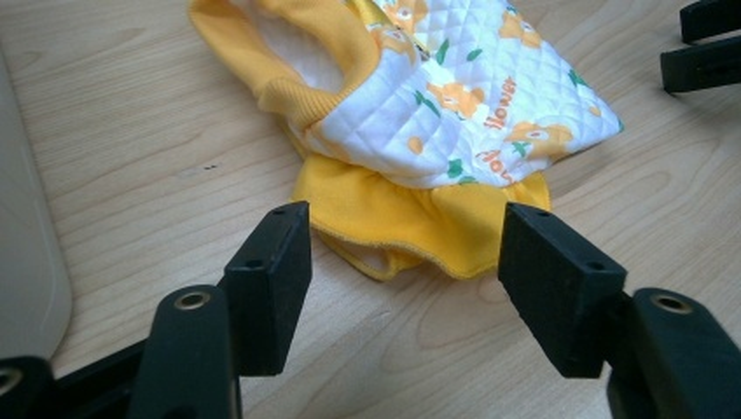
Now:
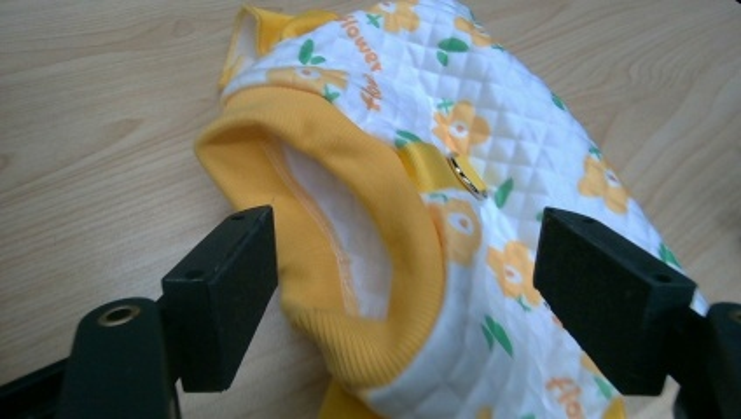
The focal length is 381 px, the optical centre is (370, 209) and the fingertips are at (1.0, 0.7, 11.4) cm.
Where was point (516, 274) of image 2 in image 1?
[453, 100]
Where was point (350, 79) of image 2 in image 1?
out of view
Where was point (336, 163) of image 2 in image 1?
[298, 14]
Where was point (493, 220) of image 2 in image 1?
[435, 72]
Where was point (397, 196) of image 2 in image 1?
[345, 25]
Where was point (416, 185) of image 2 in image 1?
[361, 20]
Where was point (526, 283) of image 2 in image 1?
[463, 106]
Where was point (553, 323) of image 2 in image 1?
[484, 126]
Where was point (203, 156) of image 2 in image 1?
[195, 19]
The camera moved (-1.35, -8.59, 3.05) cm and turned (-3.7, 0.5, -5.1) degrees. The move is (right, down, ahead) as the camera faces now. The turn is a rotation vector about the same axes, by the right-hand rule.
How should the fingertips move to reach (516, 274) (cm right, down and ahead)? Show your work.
In image 1: (453, 100)
Lens distortion: small
Without the rotation = (453, 100) rotated by (3.7, -0.5, 5.1) degrees = (462, 81)
Shift in y = 81 − 274 = -193 px
Pixels from centre = 81 − 209 = -128 px
Depth = (focal length × move down − pixels from centre × move ahead) ÷ shift = (381 × (-8.59) − (-128) × 3.05) ÷ (-193) = (-3272.79 − (-390.4)) ÷ (-193) = -2882.39 ÷ (-193) = 14.9 cm
Right of the camera = (x − centre x) × depth ÷ focal length = (516 − 370) × 14.9 ÷ 381 = 5.7 cm
Down from the camera = (y − centre y) × depth ÷ focal length = (274 − 209) × 14.9 ÷ 381 = 2.5 cm
From the fingertips = (right, down, depth) − fingertips = (5.7, 2.5, 14.9) − (1.0, 0.7, 11.4) = (4.7, 1.8, 3.5) cm
Would the fingertips close on that exact spot? no
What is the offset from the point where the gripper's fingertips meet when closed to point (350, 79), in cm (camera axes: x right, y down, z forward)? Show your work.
In image 1: out of view, so can't triangulate
Depth ≈ 15.2 cm
Right of the camera = (x − centre x) × depth ÷ focal length = (350 − 370) × 15.2 ÷ 381 = -0.8 cm
Down from the camera = (y − centre y) × depth ÷ focal length = (79 − 209) × 15.2 ÷ 381 = -5.2 cm
From the fingertips = (right, down, depth) − fingertips = (-0.8, -5.2, 15.2) − (1.0, 0.7, 11.4) = (-1.8, -5.9, 3.8) cm
Would the fingertips close on that exact spot? no
